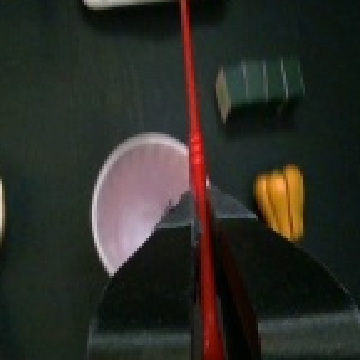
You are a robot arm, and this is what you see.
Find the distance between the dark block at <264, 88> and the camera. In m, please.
Maybe 0.416 m.
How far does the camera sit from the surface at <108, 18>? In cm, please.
Close to 42.8 cm.
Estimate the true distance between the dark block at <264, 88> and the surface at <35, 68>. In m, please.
~0.241 m
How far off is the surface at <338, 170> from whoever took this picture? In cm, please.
Looks like 45.1 cm.
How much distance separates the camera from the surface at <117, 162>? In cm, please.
About 35.6 cm.
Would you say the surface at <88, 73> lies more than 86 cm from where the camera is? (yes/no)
no
